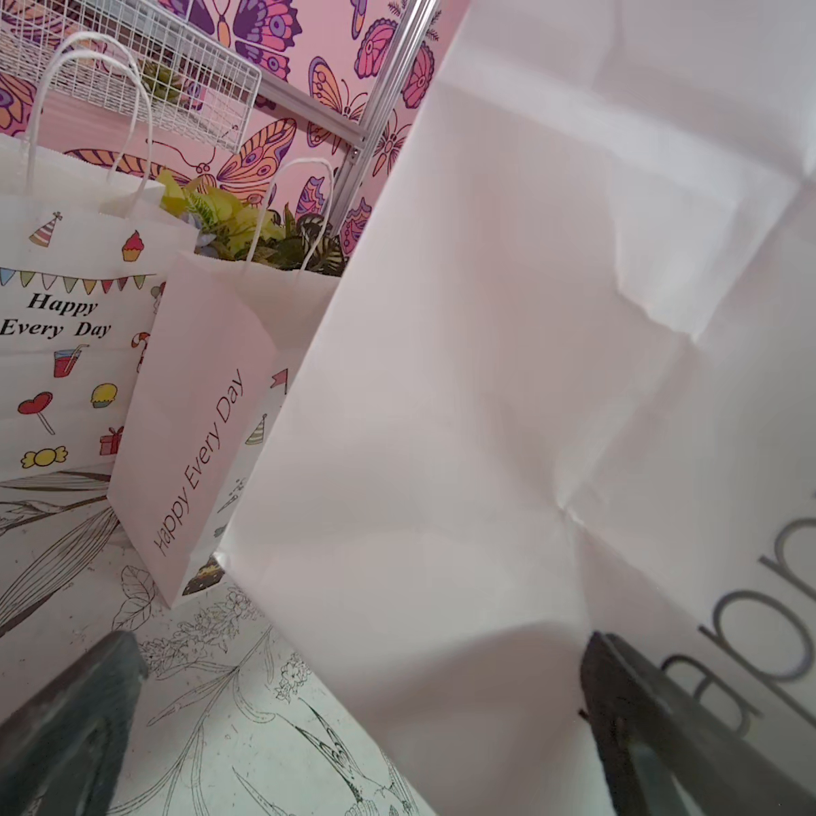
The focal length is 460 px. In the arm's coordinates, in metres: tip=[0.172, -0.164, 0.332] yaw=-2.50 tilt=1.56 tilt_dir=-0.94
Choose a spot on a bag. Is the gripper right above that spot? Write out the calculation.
Bag: at (18, 281)
Where the gripper would land: below the picture
Gap right in the picture ≈ -0.237 m
Gap up in the picture ≈ 0.287 m
Picture right, in the arm's axes = (cos(yaw), sin(yaw)) = (cos(-2.50), sin(-2.50)) = (-0.801, -0.598)
Picture up, in the arm's axes = (-sin(yaw), cos(yaw)) = (0.598, -0.801)
Move = gap right · picture right + gap up · picture up = -0.237 · (-0.801, -0.598) + 0.287 · (0.598, -0.801) = (0.361, -0.088) m
Goal = tip + move = (0.172, -0.164) + (0.361, -0.088) = (0.533, -0.252) m
Length of the move = √(0.361² + (-0.088)²) = 0.372 m
Lined up (within 0.02 m)? 0.372 ≥ 0.02, so no
